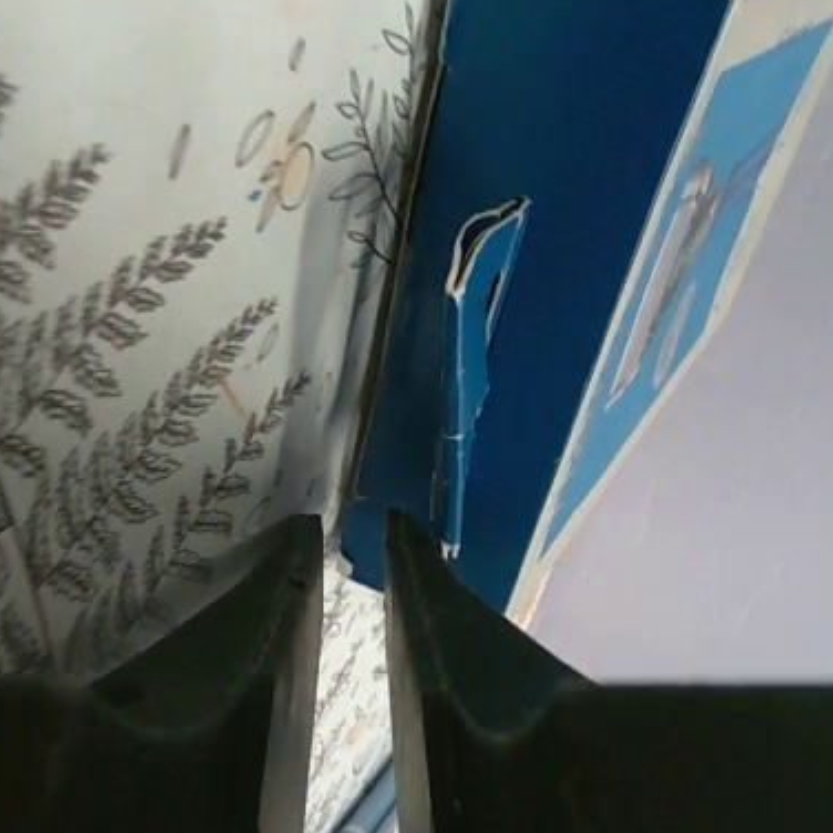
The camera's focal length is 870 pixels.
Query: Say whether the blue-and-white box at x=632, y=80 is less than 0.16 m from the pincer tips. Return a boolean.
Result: true
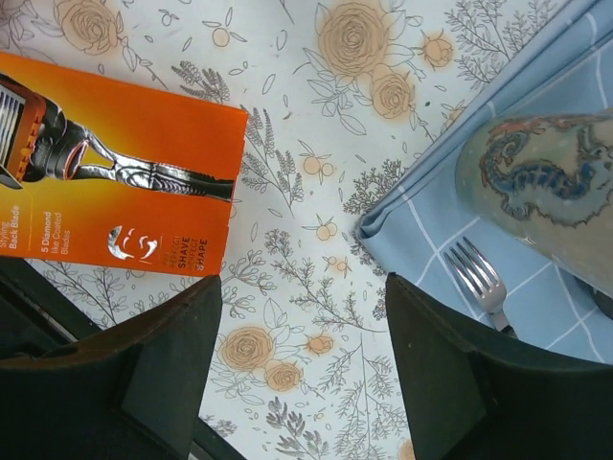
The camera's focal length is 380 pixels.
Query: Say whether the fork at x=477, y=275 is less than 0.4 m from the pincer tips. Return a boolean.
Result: true
